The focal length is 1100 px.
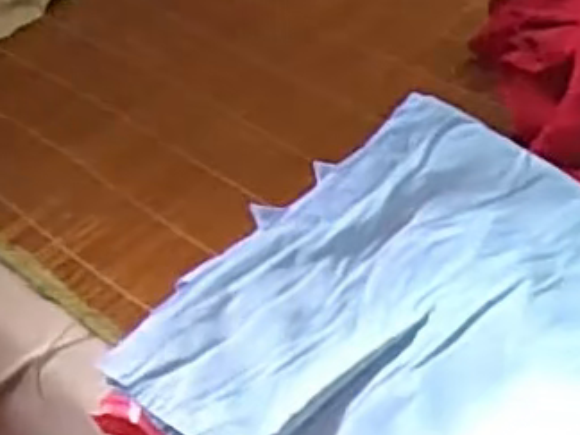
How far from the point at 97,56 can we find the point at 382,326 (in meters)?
0.396

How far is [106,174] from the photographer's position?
0.750 metres

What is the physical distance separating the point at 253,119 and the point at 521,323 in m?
0.306

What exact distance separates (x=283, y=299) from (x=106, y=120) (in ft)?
0.914

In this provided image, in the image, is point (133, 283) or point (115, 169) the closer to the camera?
point (133, 283)

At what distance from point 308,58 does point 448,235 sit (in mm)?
297

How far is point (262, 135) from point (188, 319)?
0.789 ft

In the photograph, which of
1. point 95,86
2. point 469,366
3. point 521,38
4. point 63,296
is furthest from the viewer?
point 95,86

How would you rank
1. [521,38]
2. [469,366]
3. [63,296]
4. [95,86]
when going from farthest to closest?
[95,86] > [521,38] > [63,296] > [469,366]

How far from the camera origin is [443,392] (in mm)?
549

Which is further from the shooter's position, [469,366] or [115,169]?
[115,169]

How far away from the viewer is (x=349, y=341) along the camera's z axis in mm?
578

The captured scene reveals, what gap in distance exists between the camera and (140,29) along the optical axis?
2.969 feet

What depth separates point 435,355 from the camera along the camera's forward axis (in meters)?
0.563

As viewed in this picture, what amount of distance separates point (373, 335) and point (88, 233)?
0.212 meters

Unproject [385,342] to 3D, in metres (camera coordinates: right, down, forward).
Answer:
(0.049, 0.064, 0.577)

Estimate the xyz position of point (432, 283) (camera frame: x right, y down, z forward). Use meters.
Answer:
(0.076, 0.035, 0.603)

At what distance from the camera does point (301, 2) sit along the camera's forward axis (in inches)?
37.17

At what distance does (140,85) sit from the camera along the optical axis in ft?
2.778

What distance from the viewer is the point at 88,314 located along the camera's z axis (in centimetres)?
64.5

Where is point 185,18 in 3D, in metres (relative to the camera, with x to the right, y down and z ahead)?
(-0.089, -0.169, 0.922)

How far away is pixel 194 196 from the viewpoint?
0.737m
